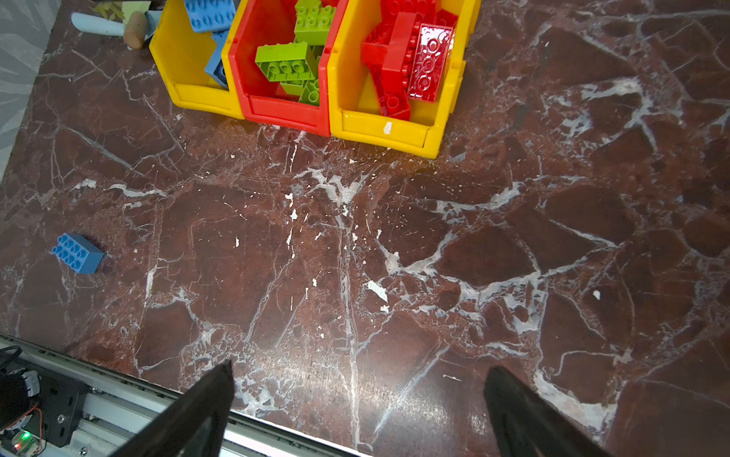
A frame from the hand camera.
Q: If this shot were displayed unmirrored, unlike a selfie preview, is the small green brick located at x=287, y=62 on the right or left of the blue brick located at x=77, y=253?
A: Right
Q: Which would a vertical shutter slit moving right-to-left across the frame expose first, the small green brick located at x=287, y=62 or the blue brick located at x=77, y=253?
A: The small green brick
